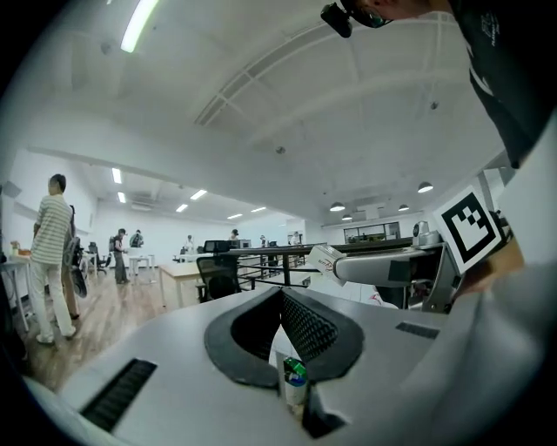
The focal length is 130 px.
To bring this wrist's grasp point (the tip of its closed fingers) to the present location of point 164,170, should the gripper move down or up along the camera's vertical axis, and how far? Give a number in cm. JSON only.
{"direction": "up", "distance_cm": 89.6}

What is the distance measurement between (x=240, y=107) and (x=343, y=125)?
233.0 cm

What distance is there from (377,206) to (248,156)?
20.190ft

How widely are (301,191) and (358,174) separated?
227.7 centimetres

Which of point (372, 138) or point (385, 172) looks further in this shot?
point (385, 172)

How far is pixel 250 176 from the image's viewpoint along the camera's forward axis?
317.0cm

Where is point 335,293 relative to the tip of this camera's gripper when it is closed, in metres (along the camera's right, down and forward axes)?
(0.315, 0.354, 0.571)

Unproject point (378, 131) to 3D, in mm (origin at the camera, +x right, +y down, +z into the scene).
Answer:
(2551, -2372, 2539)

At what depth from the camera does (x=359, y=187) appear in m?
5.169

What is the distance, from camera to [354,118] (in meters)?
2.301

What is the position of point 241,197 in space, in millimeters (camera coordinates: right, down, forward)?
(-897, -605, 2981)

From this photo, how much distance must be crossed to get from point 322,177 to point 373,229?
12.387 feet

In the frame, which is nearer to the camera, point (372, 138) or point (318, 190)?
point (372, 138)

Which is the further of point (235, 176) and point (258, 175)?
point (258, 175)

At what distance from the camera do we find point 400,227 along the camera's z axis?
203.60 inches

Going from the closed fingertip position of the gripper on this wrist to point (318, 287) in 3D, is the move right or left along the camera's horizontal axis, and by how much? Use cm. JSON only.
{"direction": "right", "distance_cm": 25.2}

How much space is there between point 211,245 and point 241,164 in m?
2.163

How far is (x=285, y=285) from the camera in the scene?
1407mm

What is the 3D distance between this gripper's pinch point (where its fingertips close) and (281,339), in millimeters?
421

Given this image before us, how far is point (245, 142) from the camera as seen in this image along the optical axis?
9.812 feet

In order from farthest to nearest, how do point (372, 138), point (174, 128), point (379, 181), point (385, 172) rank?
point (379, 181) > point (385, 172) > point (372, 138) > point (174, 128)

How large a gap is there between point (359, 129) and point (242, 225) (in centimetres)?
537.7

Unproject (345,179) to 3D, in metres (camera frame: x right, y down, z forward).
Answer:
(2.579, -1.692, 4.701)

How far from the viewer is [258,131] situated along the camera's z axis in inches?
106.88

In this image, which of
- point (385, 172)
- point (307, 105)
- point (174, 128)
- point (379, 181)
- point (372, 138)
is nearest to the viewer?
point (174, 128)

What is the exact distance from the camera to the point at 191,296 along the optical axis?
89.29 inches

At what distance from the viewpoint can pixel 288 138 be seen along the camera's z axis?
2980 mm
